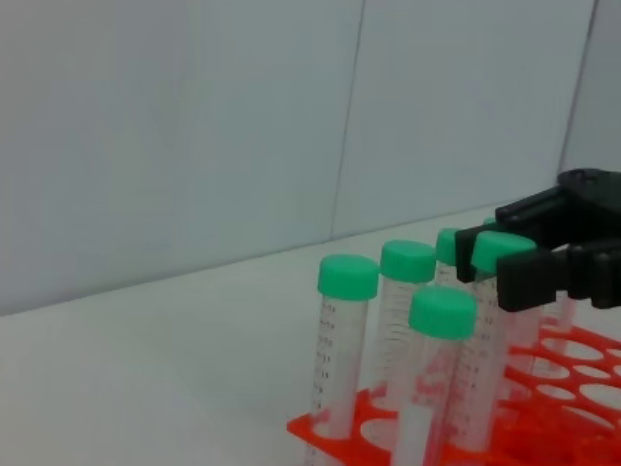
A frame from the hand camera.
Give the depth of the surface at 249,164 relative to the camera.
65.4 cm
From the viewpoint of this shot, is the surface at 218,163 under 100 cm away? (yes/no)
yes
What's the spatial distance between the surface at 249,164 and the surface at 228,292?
10.0 cm
